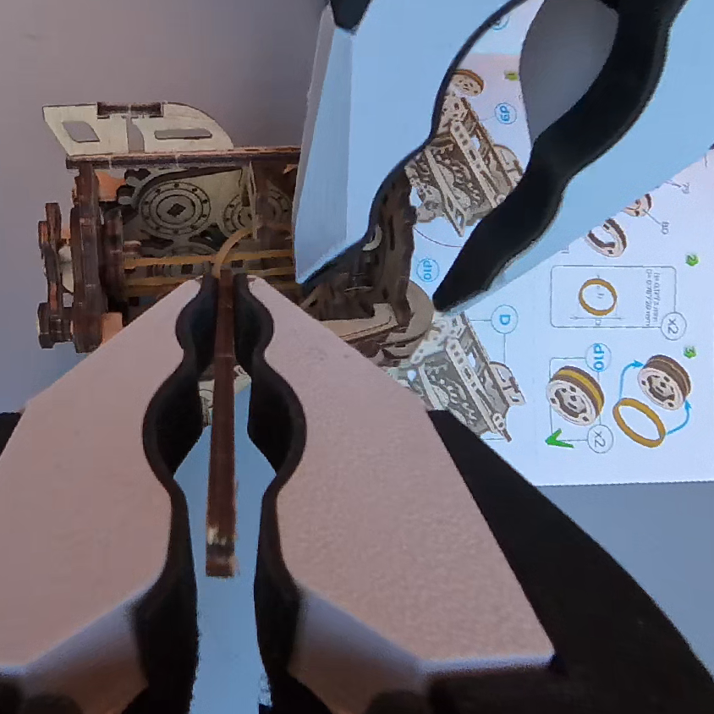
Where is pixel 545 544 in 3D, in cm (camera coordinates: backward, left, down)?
(-8.1, -2.0, 2.1)

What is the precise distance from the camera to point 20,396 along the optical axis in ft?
0.648

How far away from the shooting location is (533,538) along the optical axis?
0.270 feet

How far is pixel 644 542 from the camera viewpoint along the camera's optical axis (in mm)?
263

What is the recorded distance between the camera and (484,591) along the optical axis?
75mm

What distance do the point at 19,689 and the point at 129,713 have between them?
16.8 cm

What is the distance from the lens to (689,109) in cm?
13.6

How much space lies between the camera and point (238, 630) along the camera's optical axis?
0.216 metres

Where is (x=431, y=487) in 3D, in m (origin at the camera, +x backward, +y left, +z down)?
(-0.087, -0.008, 0.016)

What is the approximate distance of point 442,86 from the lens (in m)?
0.123

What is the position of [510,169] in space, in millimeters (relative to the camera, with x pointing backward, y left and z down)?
(-250, -50, -66)

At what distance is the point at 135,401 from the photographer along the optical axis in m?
0.093

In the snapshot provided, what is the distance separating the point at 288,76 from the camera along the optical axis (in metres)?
0.231
